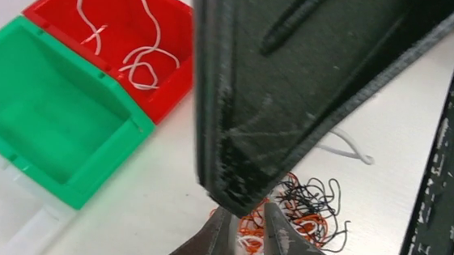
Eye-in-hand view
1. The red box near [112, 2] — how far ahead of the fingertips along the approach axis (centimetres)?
It's 37.0 cm.
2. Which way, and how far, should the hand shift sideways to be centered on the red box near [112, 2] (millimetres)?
178 mm left, more or less.
